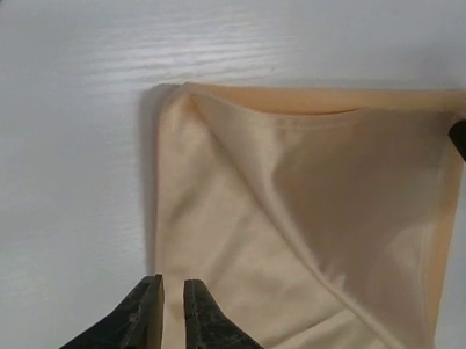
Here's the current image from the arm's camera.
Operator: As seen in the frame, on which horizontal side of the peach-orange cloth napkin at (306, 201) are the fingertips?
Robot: left
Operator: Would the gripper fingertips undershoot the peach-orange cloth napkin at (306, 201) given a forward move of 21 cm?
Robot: no
